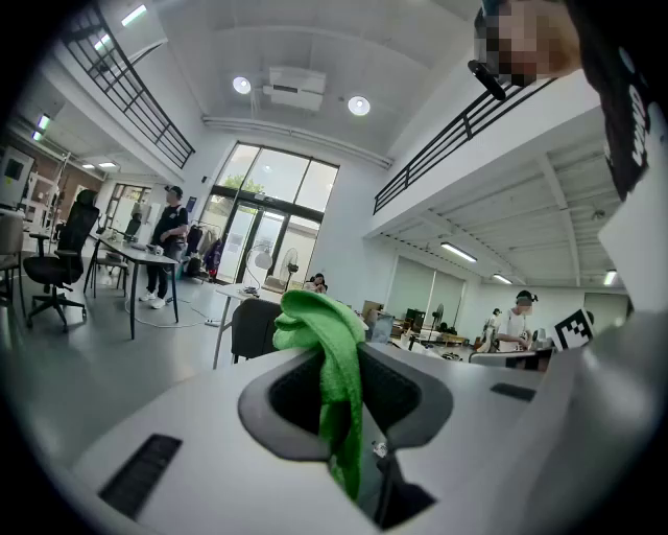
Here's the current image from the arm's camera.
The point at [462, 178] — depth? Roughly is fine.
1.3 m
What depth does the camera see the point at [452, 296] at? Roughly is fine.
5.1 m
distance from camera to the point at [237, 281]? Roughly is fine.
3.9 m
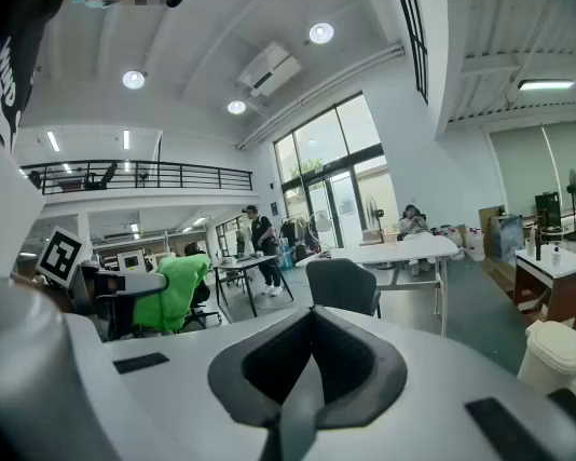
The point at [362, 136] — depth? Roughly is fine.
3.7 m
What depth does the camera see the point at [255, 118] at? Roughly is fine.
5.7 m
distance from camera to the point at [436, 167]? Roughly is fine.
2.5 m
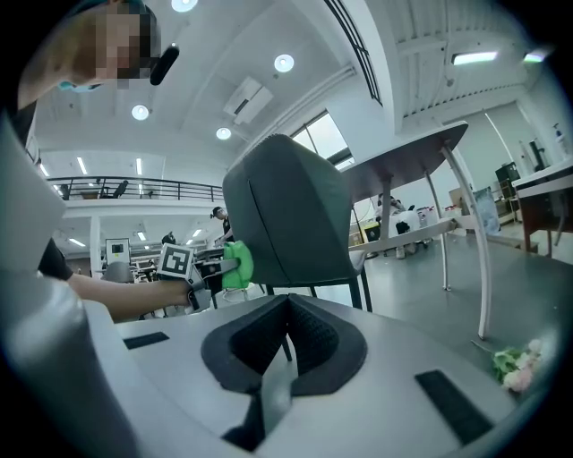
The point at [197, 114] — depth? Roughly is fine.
3.6 m
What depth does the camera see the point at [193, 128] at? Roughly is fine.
4.1 m
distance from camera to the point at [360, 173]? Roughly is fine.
0.5 m
